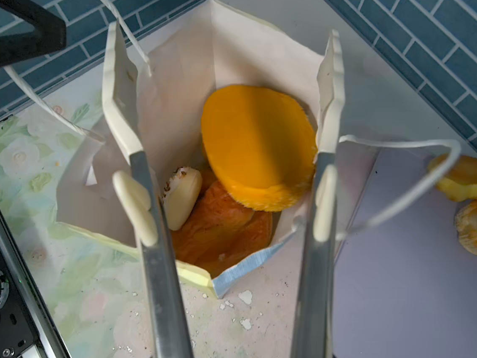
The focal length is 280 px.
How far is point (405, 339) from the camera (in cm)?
41.1
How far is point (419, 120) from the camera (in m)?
0.51
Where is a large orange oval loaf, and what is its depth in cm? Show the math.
Location: (257, 127)
Endpoints: (250, 207), (264, 88)
Size in pixels = √((264 - 250)² + (207 - 88)²) = 120 px
True size ≈ 10.8 cm
Distance = focal length × true size / size in pixels = 280 × 10.8 / 120 = 25.2 cm
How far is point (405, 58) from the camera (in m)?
0.53
